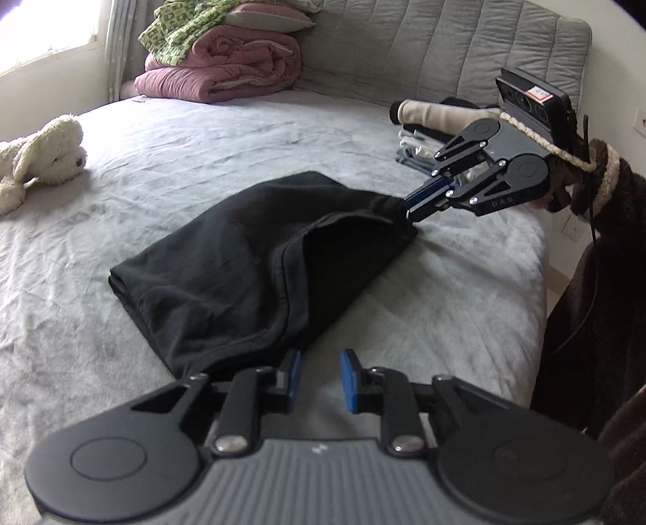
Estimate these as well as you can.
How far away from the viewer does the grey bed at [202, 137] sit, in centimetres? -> about 52.5 centimetres
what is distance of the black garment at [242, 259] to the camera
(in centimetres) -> about 21.0 centimetres
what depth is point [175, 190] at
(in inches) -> about 13.6 inches
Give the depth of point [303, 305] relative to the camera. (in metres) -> about 0.194 metres
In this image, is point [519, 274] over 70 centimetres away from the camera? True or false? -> false
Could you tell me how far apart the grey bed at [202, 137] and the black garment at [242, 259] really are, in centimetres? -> about 45.6 centimetres
